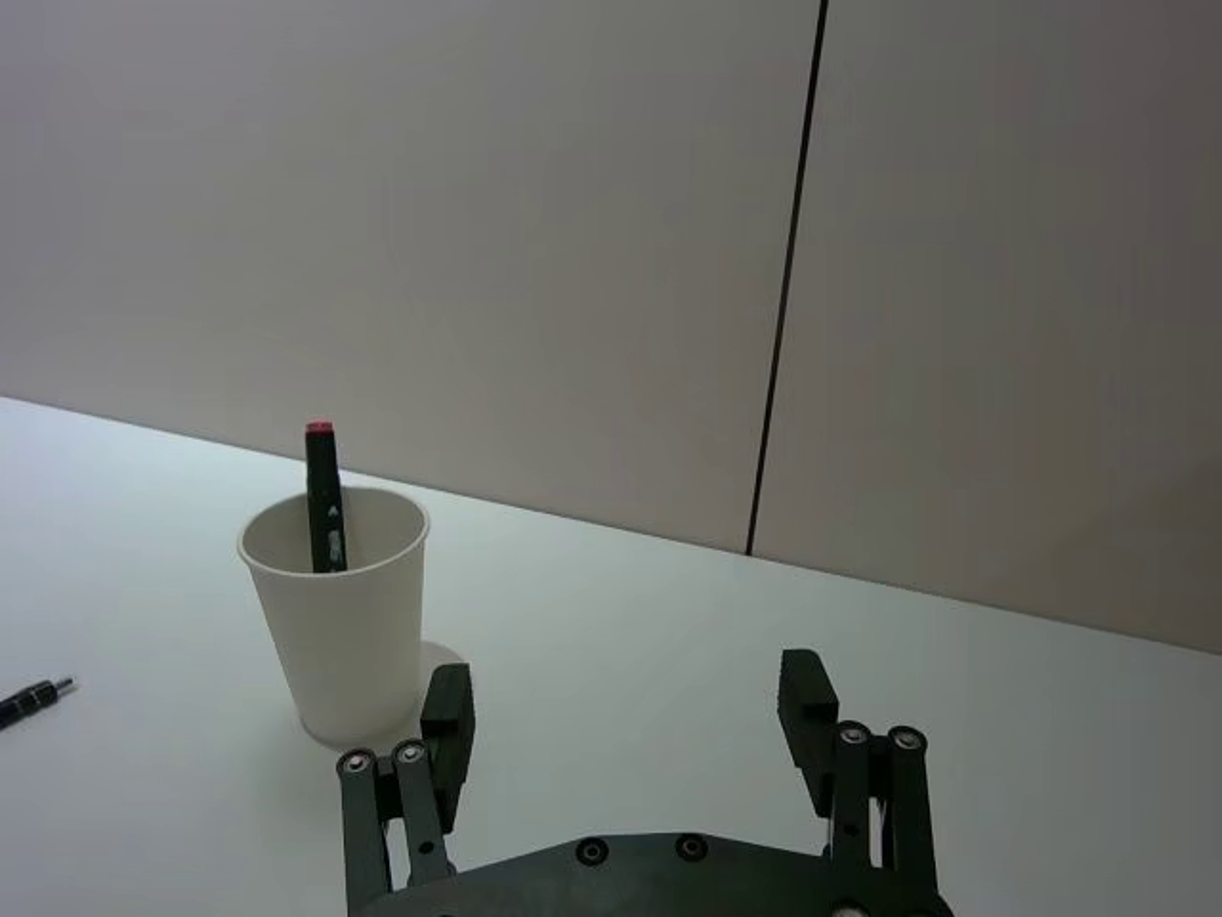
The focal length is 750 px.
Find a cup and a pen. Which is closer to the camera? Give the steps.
Cup: pixel (346, 629), depth ≈ 34.7 cm
Pen: pixel (325, 497), depth ≈ 38.7 cm
Compare the depths: 34.7 < 38.7
Closer to the camera: cup
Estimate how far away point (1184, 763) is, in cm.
39.9
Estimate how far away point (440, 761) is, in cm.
14.3
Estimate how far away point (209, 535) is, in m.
0.56
